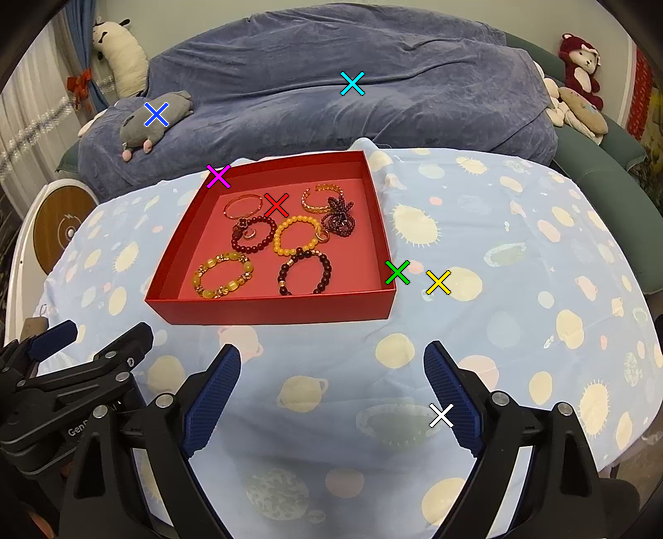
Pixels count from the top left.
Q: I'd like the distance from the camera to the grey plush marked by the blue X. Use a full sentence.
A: The z-distance from the camera to the grey plush marked by the blue X is 29.5 inches.
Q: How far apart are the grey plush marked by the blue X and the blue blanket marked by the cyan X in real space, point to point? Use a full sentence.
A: The distance separating the grey plush marked by the blue X and the blue blanket marked by the cyan X is roughly 35.4 inches.
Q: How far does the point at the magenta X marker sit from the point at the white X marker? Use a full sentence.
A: Going straight from the point at the white X marker to the point at the magenta X marker covers 16.6 inches.
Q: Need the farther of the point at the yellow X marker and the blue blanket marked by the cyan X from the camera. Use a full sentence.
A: Given the point at the yellow X marker and the blue blanket marked by the cyan X, the farther one from the lens is the blue blanket marked by the cyan X.
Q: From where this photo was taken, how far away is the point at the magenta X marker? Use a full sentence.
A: From where the picture was taken, the point at the magenta X marker is about 13.9 inches away.
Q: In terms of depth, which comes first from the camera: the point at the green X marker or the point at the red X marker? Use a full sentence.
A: Of the two, the point at the green X marker and the point at the red X marker, the one nearest the camera is the point at the green X marker.
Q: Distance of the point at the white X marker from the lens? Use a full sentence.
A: The depth at the point at the white X marker is 7.0 inches.
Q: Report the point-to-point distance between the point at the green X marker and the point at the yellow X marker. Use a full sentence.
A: Going straight from the point at the green X marker to the point at the yellow X marker covers 1.8 inches.
